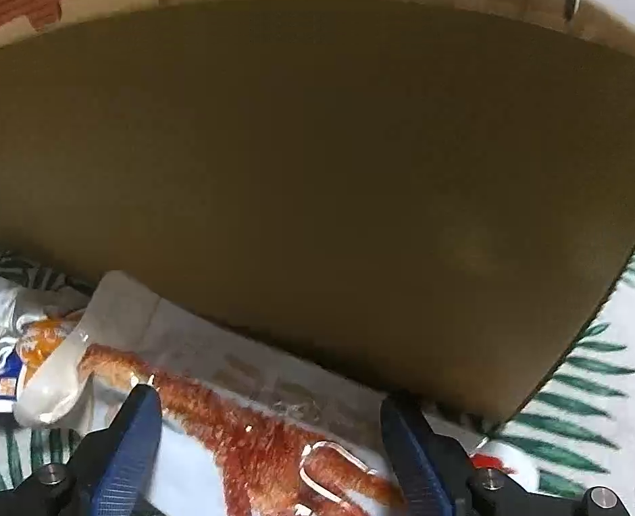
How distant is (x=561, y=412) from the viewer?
129mm

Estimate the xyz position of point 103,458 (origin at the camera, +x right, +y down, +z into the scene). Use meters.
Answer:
(-0.046, 0.043, 0.074)

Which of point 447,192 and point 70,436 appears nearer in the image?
point 447,192

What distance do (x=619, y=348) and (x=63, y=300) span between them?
0.25m

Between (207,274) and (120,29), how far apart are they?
0.256 feet

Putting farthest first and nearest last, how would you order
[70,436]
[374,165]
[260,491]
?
1. [70,436]
2. [260,491]
3. [374,165]

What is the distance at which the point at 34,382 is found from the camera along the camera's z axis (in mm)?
118

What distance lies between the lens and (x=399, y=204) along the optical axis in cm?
8.1

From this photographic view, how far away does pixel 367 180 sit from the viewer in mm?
81

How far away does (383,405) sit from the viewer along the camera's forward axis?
0.361 ft

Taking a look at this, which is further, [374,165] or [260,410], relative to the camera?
[260,410]

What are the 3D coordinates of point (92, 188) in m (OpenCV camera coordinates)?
(-0.070, -0.023, 0.117)

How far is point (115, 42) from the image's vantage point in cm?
7.3

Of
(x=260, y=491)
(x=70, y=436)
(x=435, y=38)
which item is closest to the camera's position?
(x=435, y=38)

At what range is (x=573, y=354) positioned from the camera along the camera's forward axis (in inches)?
5.75

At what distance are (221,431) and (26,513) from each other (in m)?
0.07

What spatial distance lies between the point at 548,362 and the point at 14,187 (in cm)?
20.0

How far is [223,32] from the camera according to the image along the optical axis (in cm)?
6.6

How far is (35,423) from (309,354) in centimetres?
10.1

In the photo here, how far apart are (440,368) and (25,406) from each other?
14.0cm

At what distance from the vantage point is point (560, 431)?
12.3 centimetres

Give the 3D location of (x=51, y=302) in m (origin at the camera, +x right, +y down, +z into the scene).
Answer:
(-0.121, 0.019, 0.162)

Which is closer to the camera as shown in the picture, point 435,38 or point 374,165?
point 435,38
